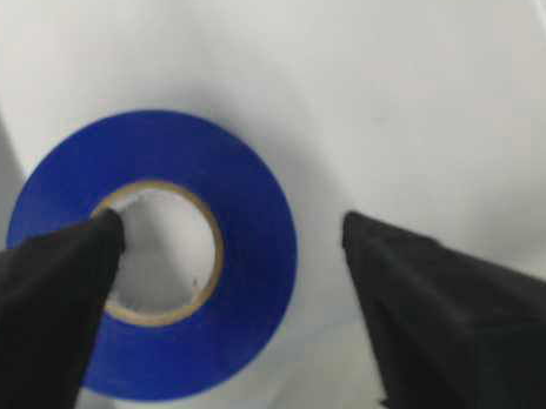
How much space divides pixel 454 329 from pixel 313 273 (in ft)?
0.422

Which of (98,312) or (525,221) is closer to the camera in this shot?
(98,312)

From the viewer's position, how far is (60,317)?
12.0 centimetres

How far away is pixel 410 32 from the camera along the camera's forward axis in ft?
0.741

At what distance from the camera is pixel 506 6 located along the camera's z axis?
9.00 inches

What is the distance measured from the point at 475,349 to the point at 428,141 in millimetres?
144

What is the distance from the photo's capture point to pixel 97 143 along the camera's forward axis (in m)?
0.202

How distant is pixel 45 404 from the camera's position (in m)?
0.119

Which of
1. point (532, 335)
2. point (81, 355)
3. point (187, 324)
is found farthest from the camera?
point (187, 324)

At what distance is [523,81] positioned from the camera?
228 millimetres

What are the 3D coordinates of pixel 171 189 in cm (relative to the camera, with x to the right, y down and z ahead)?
(-2.7, -0.4, 20.2)

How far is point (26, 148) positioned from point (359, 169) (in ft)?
0.315

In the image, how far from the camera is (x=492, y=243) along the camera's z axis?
0.226m

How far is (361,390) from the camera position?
0.213m

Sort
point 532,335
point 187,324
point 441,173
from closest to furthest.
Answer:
1. point 532,335
2. point 187,324
3. point 441,173

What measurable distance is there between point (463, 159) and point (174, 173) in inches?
3.35

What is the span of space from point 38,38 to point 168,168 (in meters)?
0.057

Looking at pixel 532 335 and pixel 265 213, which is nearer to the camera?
pixel 532 335

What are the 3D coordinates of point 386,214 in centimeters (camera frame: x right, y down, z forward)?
(3.3, 0.3, 22.4)

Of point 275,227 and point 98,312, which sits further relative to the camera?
point 275,227

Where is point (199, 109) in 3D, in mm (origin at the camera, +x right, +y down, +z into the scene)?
(-21, -27, 221)

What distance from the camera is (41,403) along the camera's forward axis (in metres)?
0.119

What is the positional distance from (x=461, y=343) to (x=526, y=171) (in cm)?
14.8
